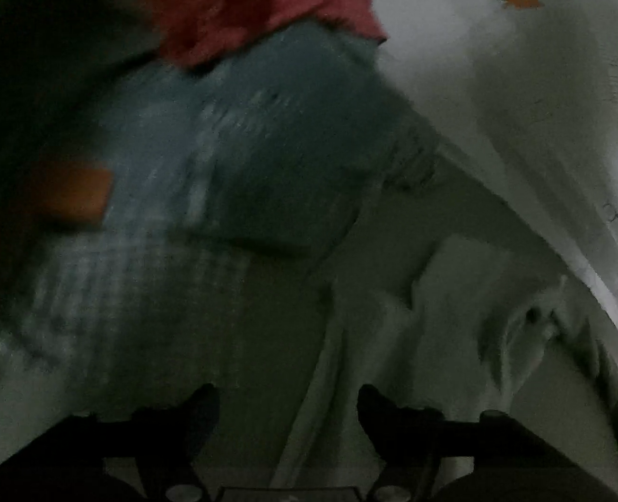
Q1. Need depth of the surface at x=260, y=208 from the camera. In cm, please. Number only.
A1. 26

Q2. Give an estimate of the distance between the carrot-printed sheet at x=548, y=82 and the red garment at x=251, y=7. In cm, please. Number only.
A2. 47

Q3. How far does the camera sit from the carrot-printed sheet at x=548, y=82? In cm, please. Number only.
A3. 41

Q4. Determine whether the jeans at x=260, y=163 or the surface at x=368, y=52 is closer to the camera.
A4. jeans at x=260, y=163

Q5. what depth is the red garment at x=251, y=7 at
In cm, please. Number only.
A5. 20

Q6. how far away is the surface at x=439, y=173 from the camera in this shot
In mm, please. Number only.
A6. 504

